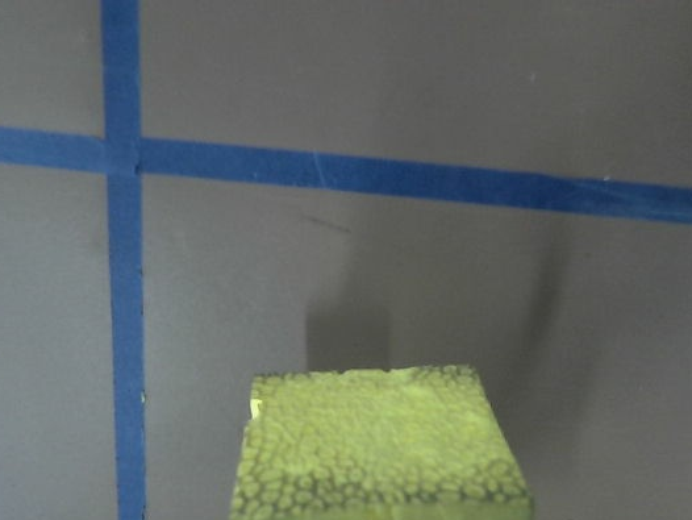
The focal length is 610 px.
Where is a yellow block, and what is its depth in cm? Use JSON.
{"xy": [382, 507], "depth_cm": 11.9}
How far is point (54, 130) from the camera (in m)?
0.169
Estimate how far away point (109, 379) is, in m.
0.197
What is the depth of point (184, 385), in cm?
19.6
